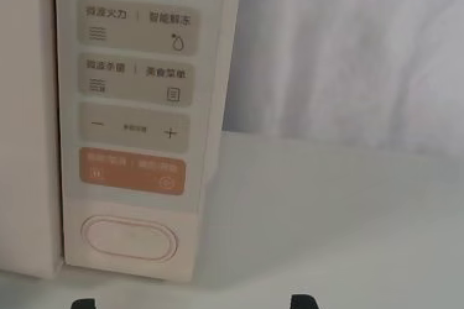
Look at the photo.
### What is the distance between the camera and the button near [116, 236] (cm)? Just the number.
28.6

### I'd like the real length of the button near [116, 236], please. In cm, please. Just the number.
5.6

